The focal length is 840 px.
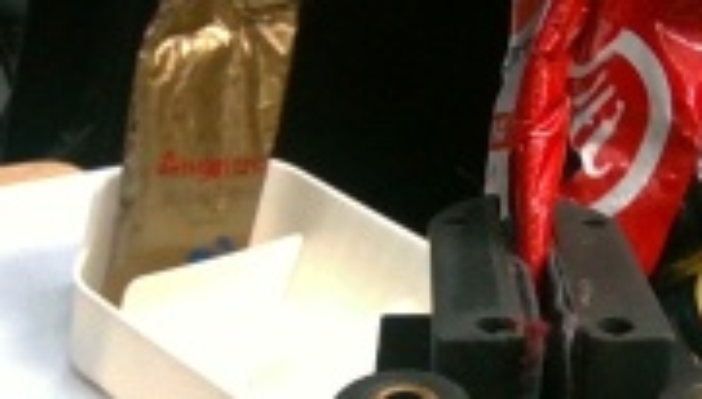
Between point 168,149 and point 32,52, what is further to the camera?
point 32,52

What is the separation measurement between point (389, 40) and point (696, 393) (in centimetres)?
120.6

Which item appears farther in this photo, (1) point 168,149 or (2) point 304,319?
(2) point 304,319

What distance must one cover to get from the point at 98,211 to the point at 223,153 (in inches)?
2.47

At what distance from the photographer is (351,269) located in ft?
1.500

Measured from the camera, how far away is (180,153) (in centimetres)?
39.8

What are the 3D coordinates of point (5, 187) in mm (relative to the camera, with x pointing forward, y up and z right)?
(557, 6, -216)

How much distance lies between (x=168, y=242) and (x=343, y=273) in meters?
0.098

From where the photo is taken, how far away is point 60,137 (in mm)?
1566

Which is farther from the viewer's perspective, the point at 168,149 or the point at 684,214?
the point at 168,149

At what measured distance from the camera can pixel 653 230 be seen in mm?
128

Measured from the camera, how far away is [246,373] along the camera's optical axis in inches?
17.10

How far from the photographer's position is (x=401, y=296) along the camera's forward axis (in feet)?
1.452

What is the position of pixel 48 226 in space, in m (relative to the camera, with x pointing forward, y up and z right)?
(0.530, -0.017, -0.181)

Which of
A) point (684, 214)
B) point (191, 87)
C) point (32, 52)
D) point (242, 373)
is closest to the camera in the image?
point (684, 214)

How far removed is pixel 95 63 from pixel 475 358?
5.008 feet

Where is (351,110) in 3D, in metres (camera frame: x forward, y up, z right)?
(1.303, 0.135, 0.003)

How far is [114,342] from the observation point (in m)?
0.377

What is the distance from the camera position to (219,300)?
427 mm

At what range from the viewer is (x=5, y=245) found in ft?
1.618

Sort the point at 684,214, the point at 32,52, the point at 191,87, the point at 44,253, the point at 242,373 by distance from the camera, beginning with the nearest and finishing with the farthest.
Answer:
1. the point at 684,214
2. the point at 191,87
3. the point at 242,373
4. the point at 44,253
5. the point at 32,52

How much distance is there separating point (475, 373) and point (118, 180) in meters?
0.347

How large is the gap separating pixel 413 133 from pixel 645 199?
112.5 cm
